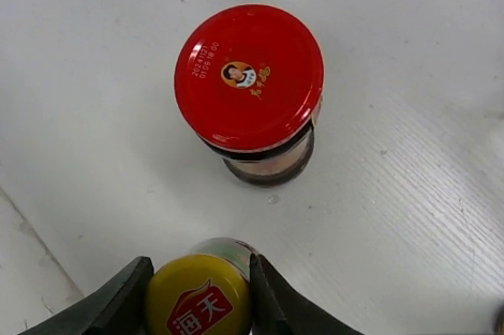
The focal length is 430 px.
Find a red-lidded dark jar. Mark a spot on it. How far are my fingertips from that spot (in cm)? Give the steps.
Where the fingertips would meet: pixel (201, 264), depth ≈ 14.9 cm
Red-lidded dark jar: pixel (249, 75), depth ≈ 18.2 cm
Forward = object depth - fingertip depth = 18.2 - 14.9 = 3.3 cm
Right of the fingertips ≈ 1.9 cm
Down from the fingertips ≈ -7.7 cm
Total distance = sqrt(forward^2 + right^2 + down^2) = sqrt(3.3^2 + 1.9^2 + (-7.7)^2) = 8.6 cm
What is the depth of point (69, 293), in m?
0.33
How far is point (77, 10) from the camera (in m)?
0.35
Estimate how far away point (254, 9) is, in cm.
18.5
